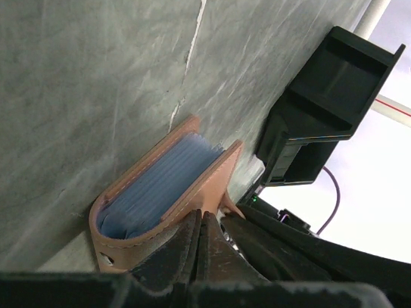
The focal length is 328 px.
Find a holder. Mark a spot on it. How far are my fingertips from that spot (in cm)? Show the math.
Where the fingertips would meet: at (202, 217), depth ≈ 14.9 cm
Holder: at (324, 101), depth ≈ 31.4 cm
Forward = object depth - fingertip depth = 31.4 - 14.9 = 16.5 cm
Right of the fingertips ≈ 11.0 cm
Down from the fingertips ≈ -9.2 cm
Distance = √(forward² + right² + down²) = √(16.5² + 11.0² + (-9.2)²) = 21.9 cm
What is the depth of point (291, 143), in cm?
30.7
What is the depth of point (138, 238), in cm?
11.4
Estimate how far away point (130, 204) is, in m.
0.121
